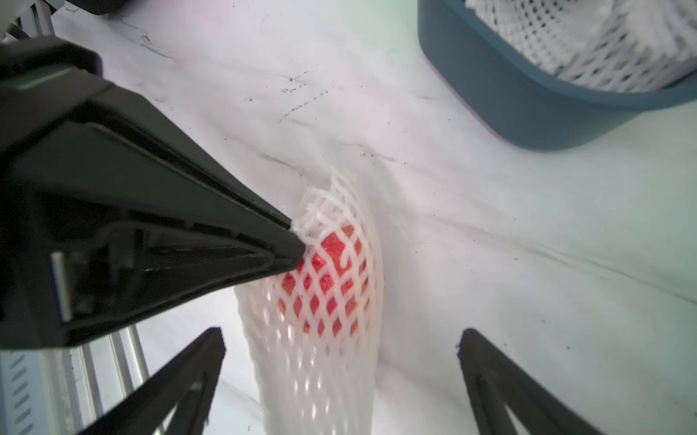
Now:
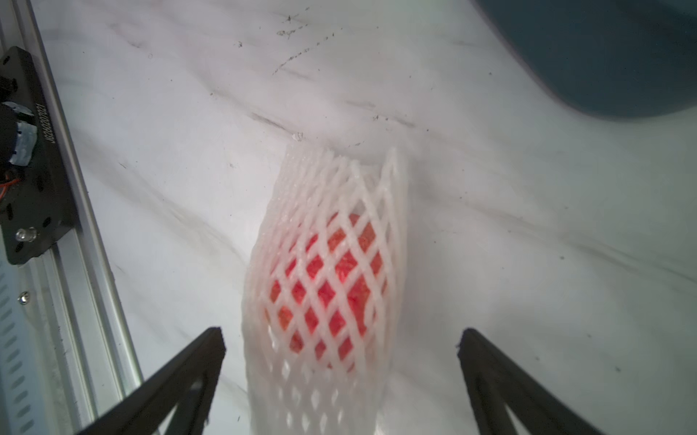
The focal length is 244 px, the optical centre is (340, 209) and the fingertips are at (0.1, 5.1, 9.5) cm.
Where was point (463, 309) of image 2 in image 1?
[443, 307]
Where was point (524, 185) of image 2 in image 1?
[482, 203]
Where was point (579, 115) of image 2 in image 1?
[517, 149]
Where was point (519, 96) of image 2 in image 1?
[472, 136]
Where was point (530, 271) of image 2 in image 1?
[493, 271]
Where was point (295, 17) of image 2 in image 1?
[296, 79]
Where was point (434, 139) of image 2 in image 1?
[410, 169]
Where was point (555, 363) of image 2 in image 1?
[521, 346]
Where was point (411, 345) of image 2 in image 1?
[404, 343]
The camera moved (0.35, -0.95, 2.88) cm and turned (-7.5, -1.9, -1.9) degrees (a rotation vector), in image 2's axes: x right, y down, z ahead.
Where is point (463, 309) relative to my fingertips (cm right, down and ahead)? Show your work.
Same point in image 1: (443, 307)
Lens distortion: small
Corrected for the turn = (443, 307) rotated by (7.5, 1.9, 1.9) degrees = (445, 276)
Disparity in y = 276 − 309 = -33 px
Pixels from centre = 276 − 209 = 67 px
Depth = (focal length × move down − pixels from centre × move ahead) ÷ disparity = (244 × (-0.95) − 67 × 2.88) ÷ (-33) = (-231.8 − 192.96) ÷ (-33) = -424.76 ÷ (-33) = 12.9 cm
Right of the camera ≈ 6.5 cm
Down from the camera ≈ 5.0 cm
From the fingertips = (right, down, depth) − fingertips = (6.5, 5.0, 12.9) − (0.1, 5.1, 9.5) = (6.4, -0.1, 3.4) cm
Between the fingers? no
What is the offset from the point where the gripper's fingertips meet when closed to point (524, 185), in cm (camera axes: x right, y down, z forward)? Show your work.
Same point in image 1: (482, 203)
Lens distortion: small
Corrected for the turn = (482, 203) rotated by (7.5, 1.9, 1.9) degrees = (495, 175)
Disparity in x = 495 − 524 = -29 px
Pixels from centre = 495 − 340 = 155 px
Depth = (focal length × move right − pixels from centre × move ahead) ÷ disparity = (244 × 0.35 − 155 × 2.88) ÷ (-29) = (85.4 − 446.4) ÷ (-29) = -361 ÷ (-29) = 12.4 cm
Right of the camera = (x − centre x) × depth ÷ focal length = (524 − 340) × 12.4 ÷ 244 = 9.4 cm
Down from the camera = (y − centre y) × depth ÷ focal length = (185 − 209) × 12.4 ÷ 244 = -1.2 cm
From the fingertips = (right, down, depth) − fingertips = (9.4, -1.2, 12.4) − (0.1, 5.1, 9.5) = (9.3, -6.3, 2.9) cm
Between the fingers? no
